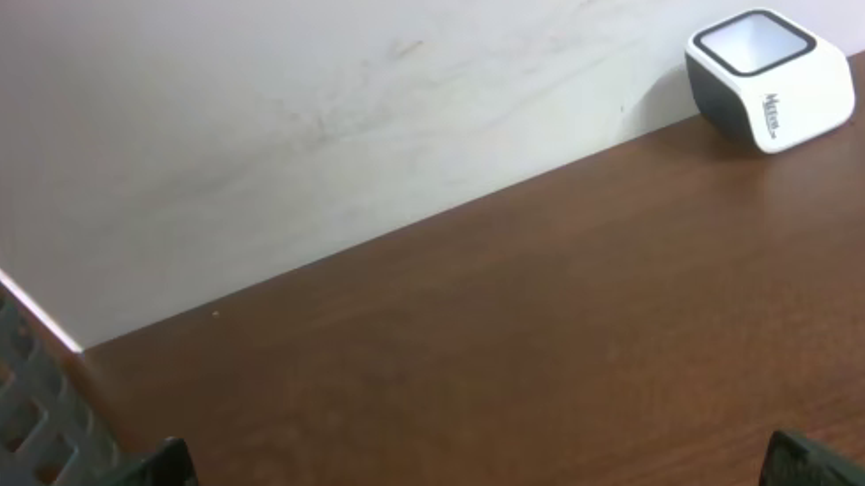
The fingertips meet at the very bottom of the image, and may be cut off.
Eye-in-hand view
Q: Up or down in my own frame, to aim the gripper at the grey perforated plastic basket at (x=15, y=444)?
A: Down
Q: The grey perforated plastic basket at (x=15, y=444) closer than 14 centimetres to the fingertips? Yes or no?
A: No
